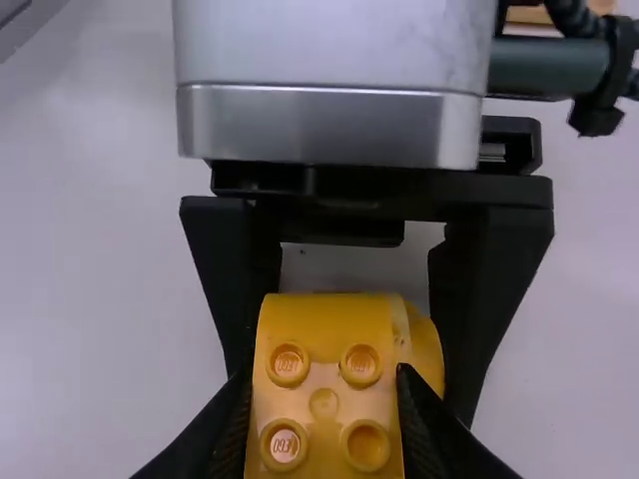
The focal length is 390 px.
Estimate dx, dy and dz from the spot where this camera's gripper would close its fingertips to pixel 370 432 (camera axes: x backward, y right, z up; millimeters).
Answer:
(15, 10, -4)

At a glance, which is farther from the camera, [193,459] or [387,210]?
[387,210]

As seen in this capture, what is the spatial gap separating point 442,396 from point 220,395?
6.7cm

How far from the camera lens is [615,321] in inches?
6.49

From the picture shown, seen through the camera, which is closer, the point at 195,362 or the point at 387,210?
the point at 387,210

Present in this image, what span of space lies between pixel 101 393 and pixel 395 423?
0.12m

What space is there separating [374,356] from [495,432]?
0.274 feet

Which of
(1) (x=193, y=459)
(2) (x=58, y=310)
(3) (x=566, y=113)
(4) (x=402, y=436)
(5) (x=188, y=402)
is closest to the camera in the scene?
(1) (x=193, y=459)

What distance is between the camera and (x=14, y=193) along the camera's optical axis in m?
0.20

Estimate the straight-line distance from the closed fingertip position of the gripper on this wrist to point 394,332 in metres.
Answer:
0.02

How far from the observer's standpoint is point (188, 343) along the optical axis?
0.513 feet

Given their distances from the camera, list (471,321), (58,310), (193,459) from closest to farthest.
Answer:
(193,459) < (471,321) < (58,310)

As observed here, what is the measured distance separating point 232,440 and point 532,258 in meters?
0.09

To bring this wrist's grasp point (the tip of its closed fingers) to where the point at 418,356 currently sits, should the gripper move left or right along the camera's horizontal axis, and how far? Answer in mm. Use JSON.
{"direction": "right", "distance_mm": 26}

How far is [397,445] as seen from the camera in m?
0.08

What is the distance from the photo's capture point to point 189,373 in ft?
0.49

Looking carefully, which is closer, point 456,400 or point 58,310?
point 456,400

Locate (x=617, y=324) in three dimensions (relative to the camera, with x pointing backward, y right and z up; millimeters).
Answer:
(-164, 126, -34)

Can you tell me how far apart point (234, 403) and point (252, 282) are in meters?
0.04

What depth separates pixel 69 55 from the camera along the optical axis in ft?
0.94

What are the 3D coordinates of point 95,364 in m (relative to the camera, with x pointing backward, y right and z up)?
(-0.150, -0.087, -0.047)

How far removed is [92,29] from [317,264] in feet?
0.95

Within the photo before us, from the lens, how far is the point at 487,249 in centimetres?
10.2

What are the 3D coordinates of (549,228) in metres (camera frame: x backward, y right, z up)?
(-0.100, 0.059, 0.004)

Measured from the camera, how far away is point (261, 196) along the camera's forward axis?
110 mm

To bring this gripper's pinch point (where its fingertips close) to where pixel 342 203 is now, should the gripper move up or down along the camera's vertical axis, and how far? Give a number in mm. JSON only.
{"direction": "up", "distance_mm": 46}

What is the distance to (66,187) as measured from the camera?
0.678ft
